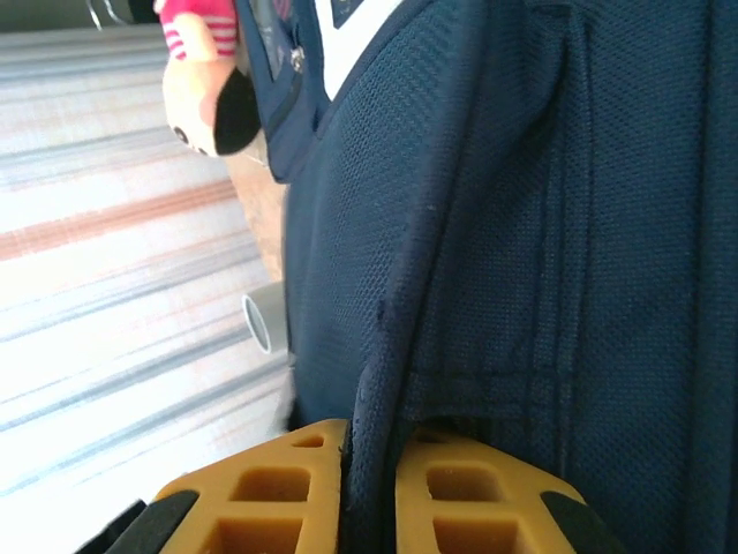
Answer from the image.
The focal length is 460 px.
Q1. i need the depth for the bag at pixel (483, 208)
Round it. Don't use digits.
A1. eight centimetres

Q2. Need depth of pixel (687, 471) from the camera. Round it. Don't use digits.
A2. seven centimetres

Q3. Find the distance between pixel (98, 481) and the camera. Round it. Don't use digits.
A3. sixty centimetres

Q4. Pixel (519, 435) — depth? Round it. Don't use digits.
A4. eight centimetres

Q5. Judge whether pixel (537, 352) lies more than 10 centimetres away from the camera. Answer yes or no.
A5. no

Q6. Pixel (582, 439) is how far from the camera? Round it. Don't use digits.
A6. eight centimetres

